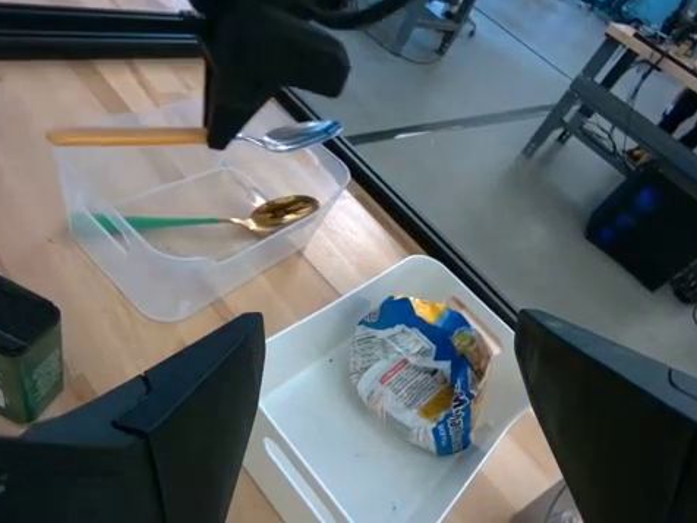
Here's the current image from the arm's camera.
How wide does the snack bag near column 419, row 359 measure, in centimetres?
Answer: 8.8
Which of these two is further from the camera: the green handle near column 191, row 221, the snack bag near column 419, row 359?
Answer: green handle
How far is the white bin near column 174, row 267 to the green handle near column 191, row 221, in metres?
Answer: 0.135
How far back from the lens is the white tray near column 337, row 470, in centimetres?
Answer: 32.0
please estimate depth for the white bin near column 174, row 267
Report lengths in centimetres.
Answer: 29.2
